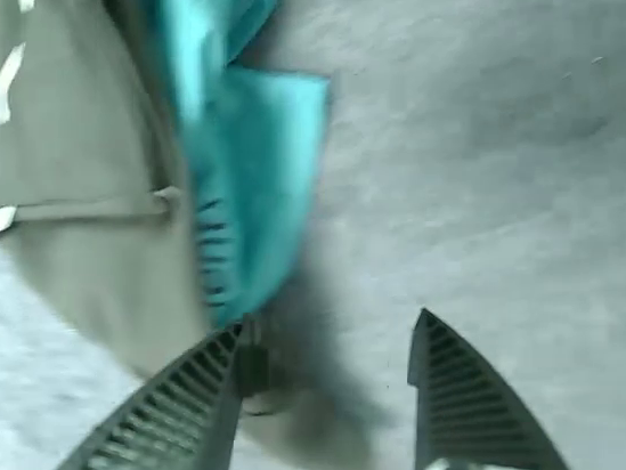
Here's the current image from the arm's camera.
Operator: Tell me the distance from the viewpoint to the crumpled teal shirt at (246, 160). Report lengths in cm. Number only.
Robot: 20.6
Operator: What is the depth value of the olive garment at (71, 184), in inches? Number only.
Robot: 7.5
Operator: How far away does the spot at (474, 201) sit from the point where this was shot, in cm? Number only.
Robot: 20.4
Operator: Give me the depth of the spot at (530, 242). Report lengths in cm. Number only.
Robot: 20.5
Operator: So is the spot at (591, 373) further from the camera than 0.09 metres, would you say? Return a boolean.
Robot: true
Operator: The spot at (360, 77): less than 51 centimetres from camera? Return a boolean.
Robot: true
